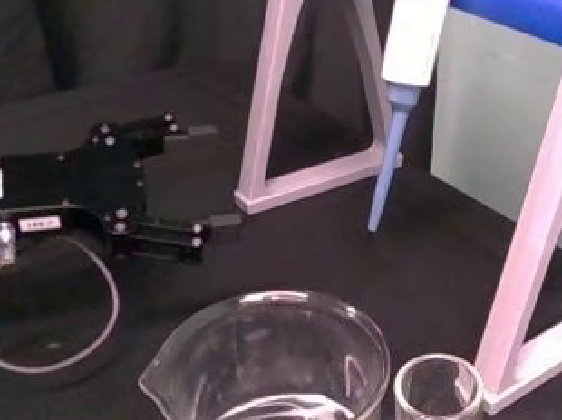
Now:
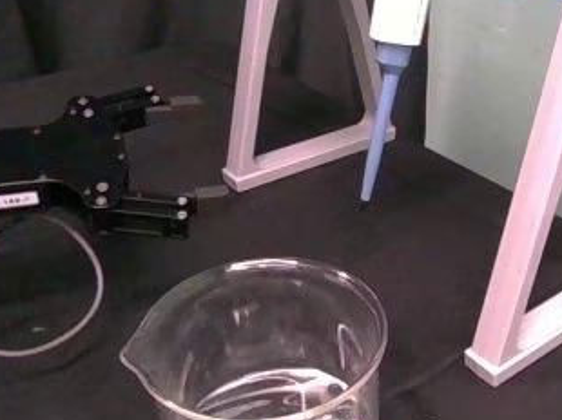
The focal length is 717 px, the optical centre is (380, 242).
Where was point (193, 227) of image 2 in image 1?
[206, 253]
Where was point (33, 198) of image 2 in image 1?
[55, 222]
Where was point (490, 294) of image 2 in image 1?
[490, 324]
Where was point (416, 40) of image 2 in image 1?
[425, 81]
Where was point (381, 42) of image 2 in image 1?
[392, 82]
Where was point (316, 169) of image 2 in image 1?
[325, 193]
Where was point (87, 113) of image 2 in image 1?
[109, 140]
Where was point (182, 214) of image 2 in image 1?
[197, 241]
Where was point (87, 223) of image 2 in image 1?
[106, 247]
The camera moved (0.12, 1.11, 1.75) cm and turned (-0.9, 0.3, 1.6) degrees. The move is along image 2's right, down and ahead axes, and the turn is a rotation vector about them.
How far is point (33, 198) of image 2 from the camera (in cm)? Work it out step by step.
Same point in image 1: (55, 222)
Lens distortion: small
Without the rotation = (55, 222) rotated by (0.9, -0.3, -1.6) degrees = (50, 220)
Disparity in y = 220 − 198 = 22 px
Pixels from centre = 220 − 242 = -22 px
Depth = (focal length × move down − pixels from centre × move ahead) / disparity = (717 × 1.11 − (-22) × 1.75) / 22 = (795.87 − (-38.5)) / 22 = 834.37 / 22 = 37.9 cm
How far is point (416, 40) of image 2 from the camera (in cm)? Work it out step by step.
Same point in image 1: (425, 81)
Lens distortion: small
Without the rotation = (425, 81) rotated by (0.9, -0.3, -1.6) degrees = (417, 68)
Disparity in y = 68 − 40 = 28 px
Pixels from centre = 68 − 242 = -174 px
Depth = (focal length × move down − pixels from centre × move ahead) / disparity = (717 × 1.11 − (-174) × 1.75) / 28 = (795.87 − (-304.5)) / 28 = 1100.37 / 28 = 39.3 cm
